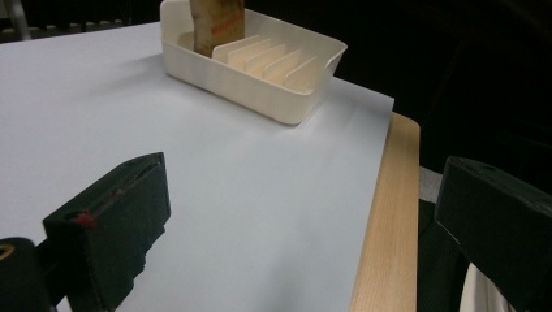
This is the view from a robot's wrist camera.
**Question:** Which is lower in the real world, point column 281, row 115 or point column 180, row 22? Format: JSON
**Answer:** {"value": "point column 281, row 115"}

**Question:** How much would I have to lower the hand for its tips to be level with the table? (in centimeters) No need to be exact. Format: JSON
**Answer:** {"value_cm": 11}

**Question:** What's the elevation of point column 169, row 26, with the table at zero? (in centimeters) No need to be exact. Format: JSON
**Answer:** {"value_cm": 6}

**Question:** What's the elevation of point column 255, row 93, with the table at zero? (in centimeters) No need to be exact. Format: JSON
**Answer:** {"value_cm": 3}

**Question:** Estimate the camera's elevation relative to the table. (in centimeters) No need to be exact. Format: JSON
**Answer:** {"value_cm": 18}

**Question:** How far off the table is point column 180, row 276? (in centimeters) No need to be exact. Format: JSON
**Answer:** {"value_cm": 0}

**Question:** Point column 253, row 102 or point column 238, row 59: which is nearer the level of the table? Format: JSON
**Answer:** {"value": "point column 253, row 102"}

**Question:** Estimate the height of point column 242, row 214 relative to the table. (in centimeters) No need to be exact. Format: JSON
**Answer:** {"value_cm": 0}

